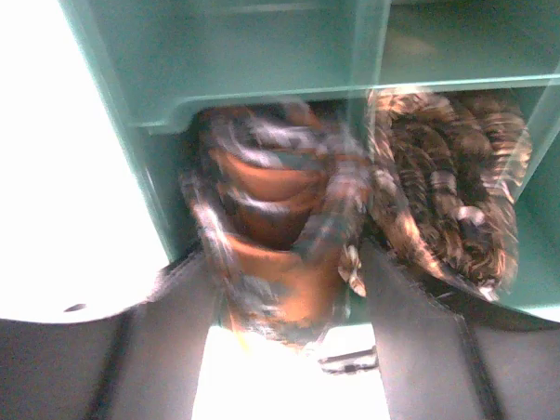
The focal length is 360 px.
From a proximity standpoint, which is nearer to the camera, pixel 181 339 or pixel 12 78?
pixel 181 339

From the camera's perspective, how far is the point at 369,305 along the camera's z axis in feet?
0.443

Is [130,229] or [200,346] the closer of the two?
[200,346]

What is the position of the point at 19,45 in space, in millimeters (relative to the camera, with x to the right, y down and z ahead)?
(-115, -73, 162)

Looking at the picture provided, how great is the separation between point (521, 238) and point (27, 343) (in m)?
0.226

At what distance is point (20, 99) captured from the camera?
17.8 centimetres

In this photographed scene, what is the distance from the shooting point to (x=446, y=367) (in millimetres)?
68

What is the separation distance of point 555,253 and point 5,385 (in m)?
0.233

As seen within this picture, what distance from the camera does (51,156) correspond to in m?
0.200

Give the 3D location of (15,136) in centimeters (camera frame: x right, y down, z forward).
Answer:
(-13.7, -3.8, 19.0)

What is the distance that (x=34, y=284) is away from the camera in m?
0.271

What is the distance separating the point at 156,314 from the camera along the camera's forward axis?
0.289ft

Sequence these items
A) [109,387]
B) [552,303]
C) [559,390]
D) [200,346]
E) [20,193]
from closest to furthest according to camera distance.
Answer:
[559,390] < [109,387] < [200,346] < [552,303] < [20,193]

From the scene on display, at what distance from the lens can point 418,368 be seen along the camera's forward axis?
0.083 meters

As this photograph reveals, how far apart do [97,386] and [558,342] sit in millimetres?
68

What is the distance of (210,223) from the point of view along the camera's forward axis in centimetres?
11.4

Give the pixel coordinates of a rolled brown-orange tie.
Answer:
(273,235)

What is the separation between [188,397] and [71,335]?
6.9 centimetres
